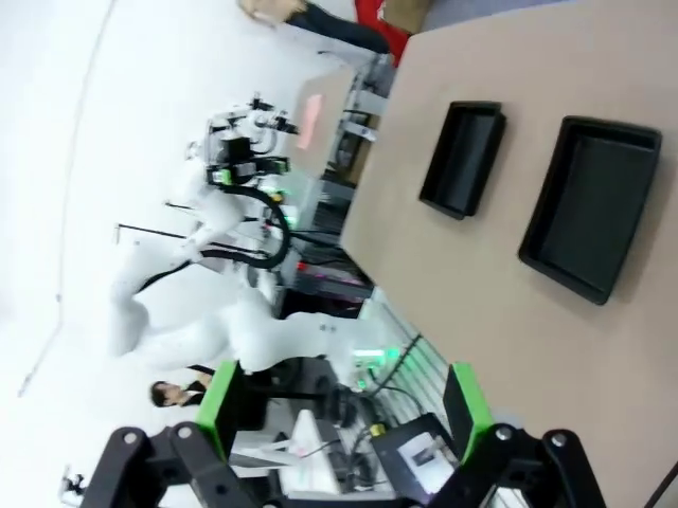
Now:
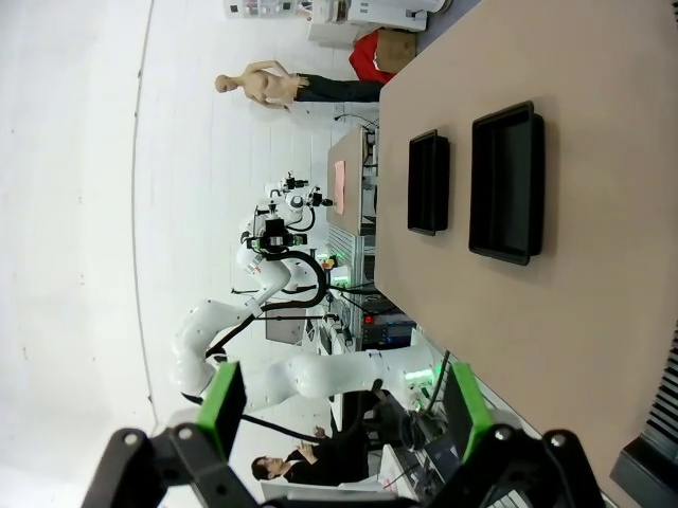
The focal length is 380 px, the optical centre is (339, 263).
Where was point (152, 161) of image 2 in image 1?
[118, 47]
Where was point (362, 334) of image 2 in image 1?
[294, 282]
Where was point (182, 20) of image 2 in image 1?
out of view
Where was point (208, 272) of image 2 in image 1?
[144, 177]
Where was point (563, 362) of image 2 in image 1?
[602, 419]
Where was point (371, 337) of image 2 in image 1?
[302, 286]
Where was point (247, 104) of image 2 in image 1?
[234, 12]
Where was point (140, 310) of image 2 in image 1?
[66, 204]
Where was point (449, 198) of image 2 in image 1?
[488, 183]
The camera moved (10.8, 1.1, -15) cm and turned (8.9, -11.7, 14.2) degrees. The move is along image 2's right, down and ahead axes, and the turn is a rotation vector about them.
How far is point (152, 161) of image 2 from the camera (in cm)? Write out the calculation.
Match in image 1: (118, 47)
Lens distortion: too large to triangulate
Depth by eye ≈ 302.5 cm
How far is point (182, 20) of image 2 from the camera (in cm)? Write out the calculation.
Match in image 1: out of view, so can't triangulate
Depth by eye ≈ 290.5 cm
